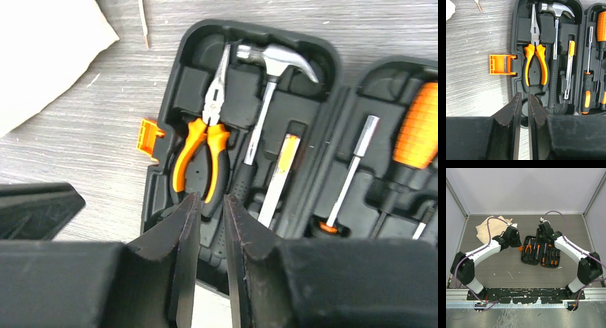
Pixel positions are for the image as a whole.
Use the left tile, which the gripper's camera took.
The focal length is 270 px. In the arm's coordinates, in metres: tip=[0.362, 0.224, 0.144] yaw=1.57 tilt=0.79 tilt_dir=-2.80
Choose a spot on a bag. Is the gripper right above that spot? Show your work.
Bag: at (41, 54)
Spot straight below the gripper: (250, 171)
Offset right in the image ≈ -0.250 m
Offset up in the image ≈ 0.126 m
Image right, in the arm's axes = (cos(yaw), sin(yaw)) = (cos(1.57), sin(1.57)) = (0.001, 1.000)
Image up, in the arm's axes = (-sin(yaw), cos(yaw)) = (-1.000, 0.001)
Move = offset right × image right + offset up × image up = -0.250 × (0.001, 1.000) + 0.126 × (-1.000, 0.001) = (-0.126, -0.250) m
Goal = tip + move = (0.362, 0.224) + (-0.126, -0.250) = (0.236, -0.026) m
Length of the move = √((-0.126)² + (-0.250)²) = 0.280 m
Lined up (within 0.02 m)? 0.280 ≥ 0.02, so no
